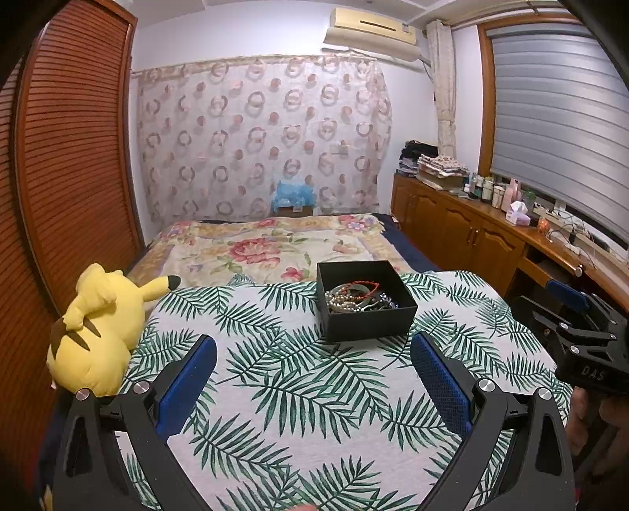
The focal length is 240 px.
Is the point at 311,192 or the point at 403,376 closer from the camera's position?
the point at 403,376

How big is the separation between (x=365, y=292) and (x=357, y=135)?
199.7 cm

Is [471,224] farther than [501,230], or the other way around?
[471,224]

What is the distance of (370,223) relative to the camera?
1501 mm

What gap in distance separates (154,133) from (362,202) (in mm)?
2064

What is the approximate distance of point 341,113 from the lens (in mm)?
1814

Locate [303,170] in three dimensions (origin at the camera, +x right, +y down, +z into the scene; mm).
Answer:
(-96, -870, 2050)

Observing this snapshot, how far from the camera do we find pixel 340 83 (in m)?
1.671

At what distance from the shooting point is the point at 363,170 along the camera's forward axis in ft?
6.882

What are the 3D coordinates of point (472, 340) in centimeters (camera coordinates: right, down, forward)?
(25.7, 11.8, 32.0)

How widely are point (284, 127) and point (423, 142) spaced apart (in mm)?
1353

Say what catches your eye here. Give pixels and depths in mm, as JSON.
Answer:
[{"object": "floral blanket", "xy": [260, 248], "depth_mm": 1208}]

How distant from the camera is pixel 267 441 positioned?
7.97 inches

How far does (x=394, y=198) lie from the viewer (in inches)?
89.85

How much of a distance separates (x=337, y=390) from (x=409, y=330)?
14.6cm

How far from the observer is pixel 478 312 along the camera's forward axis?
375mm

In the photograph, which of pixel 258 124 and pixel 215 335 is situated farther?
pixel 258 124

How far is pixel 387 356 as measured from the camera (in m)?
0.307
